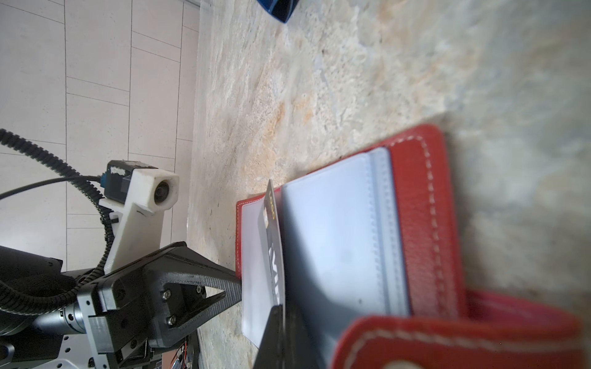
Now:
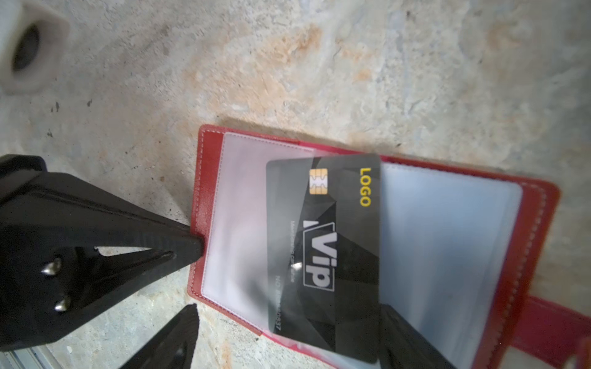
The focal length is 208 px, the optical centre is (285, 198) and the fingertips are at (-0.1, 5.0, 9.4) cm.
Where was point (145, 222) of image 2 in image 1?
[209, 270]
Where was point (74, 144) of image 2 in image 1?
[215, 231]
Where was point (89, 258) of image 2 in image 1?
[193, 297]
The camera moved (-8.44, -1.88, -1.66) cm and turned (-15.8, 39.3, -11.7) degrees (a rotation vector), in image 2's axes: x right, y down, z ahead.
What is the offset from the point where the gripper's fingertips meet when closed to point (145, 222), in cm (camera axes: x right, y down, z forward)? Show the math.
In image 1: (209, 270)
Lens distortion: small
With the camera's turn undone = (209, 270) rotated by (15.8, -39.3, 11.7) degrees = (-69, 189)
Shift in x = -69 - 145 = -214 px
Pixels from centre = -69 - 285 = -354 px
Depth = (focal length · move right - pixels from centre · move ahead) / shift = (208 · (-8.44) - (-354) · (-1.66)) / (-214) = (-1755.52 - 587.64) / (-214) = -2343.16 / (-214) = 10.9 cm
Right of the camera ≈ -7.3 cm
Down from the camera ≈ 1.1 cm
Offset = (right, down, depth) - fingertips = (-7.3, 1.1, 10.9) - (-0.1, 5.0, 9.4) = (-7.2, -3.9, 1.5) cm
Between the fingers? no
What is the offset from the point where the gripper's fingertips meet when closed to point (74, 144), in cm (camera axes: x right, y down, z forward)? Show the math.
In image 1: (215, 231)
Lens distortion: small
With the camera's turn undone = (215, 231) rotated by (15.8, -39.3, 11.7) degrees = (-52, 123)
Shift in x = -52 - 74 = -126 px
Pixels from centre = -52 - 285 = -337 px
Depth = (focal length · move right - pixels from centre · move ahead) / shift = (208 · (-8.44) - (-337) · (-1.66)) / (-126) = (-1755.52 - 559.42) / (-126) = -2314.94 / (-126) = 18.4 cm
Right of the camera ≈ -18.6 cm
Down from the camera ≈ -4.6 cm
Offset = (right, down, depth) - fingertips = (-18.6, -4.6, 18.4) - (-0.1, 5.0, 9.4) = (-18.5, -9.6, 9.0) cm
Between the fingers? no
